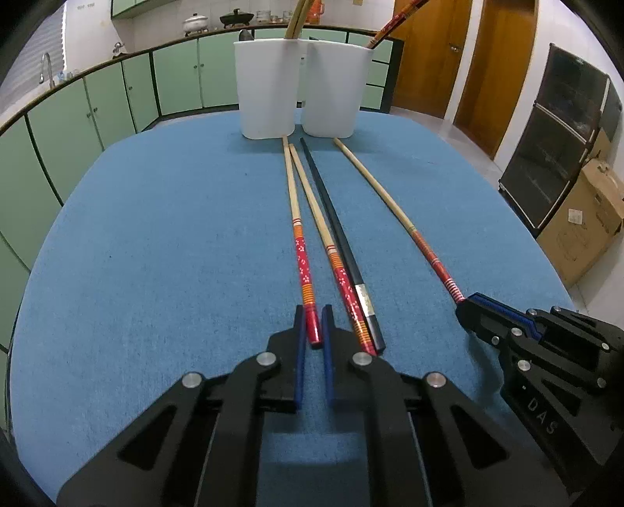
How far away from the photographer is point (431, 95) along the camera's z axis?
6.772 feet

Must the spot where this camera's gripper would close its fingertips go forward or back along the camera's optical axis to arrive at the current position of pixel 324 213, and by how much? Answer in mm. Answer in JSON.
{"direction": "forward", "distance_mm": 48}

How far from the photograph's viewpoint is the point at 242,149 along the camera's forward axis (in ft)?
0.781

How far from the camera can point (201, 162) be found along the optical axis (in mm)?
219

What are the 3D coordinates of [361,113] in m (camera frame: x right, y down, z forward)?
(0.080, -0.240, 0.348)

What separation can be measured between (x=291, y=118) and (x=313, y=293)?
0.710 feet

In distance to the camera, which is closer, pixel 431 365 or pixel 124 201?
pixel 431 365

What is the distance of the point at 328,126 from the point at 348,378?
266mm

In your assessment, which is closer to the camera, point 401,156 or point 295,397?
point 295,397

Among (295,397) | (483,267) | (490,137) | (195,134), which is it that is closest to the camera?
(295,397)

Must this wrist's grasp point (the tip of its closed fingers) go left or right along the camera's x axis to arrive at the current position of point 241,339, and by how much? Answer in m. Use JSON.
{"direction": "left", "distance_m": 0.037}

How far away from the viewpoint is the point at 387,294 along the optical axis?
0.138 metres

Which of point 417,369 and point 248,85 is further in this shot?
point 248,85

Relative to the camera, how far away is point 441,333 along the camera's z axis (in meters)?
0.123

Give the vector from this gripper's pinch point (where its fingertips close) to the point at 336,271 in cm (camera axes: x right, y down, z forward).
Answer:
(1.4, -2.5, 1.2)

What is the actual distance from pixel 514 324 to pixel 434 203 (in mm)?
141

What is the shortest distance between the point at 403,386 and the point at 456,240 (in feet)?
0.486

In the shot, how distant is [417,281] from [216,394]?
0.132 metres

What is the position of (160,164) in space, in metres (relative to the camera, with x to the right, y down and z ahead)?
(-0.175, -0.105, 0.219)

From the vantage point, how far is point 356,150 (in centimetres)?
25.1

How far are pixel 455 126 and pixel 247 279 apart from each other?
3029mm

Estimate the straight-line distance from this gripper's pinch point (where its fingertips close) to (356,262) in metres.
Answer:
0.046

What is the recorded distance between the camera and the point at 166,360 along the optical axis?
0.334 feet

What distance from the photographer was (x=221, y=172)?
20.8 cm

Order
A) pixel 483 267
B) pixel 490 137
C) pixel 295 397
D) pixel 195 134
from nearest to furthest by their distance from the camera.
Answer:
pixel 295 397 < pixel 483 267 < pixel 195 134 < pixel 490 137

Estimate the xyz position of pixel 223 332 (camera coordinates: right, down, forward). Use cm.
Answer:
(-4.8, 4.1, 11.7)

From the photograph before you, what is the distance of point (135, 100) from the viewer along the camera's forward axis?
3.926 feet
